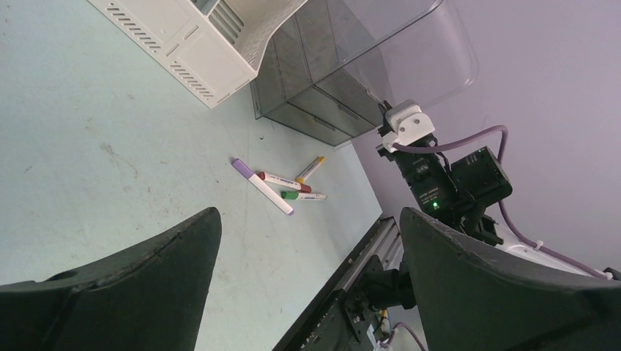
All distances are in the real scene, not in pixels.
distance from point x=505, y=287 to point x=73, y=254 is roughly 28.6 cm
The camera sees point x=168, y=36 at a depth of 35.8 cm.
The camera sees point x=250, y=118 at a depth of 49.5 cm.
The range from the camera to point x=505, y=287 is 6.8 cm.
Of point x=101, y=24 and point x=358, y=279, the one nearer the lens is point x=101, y=24.
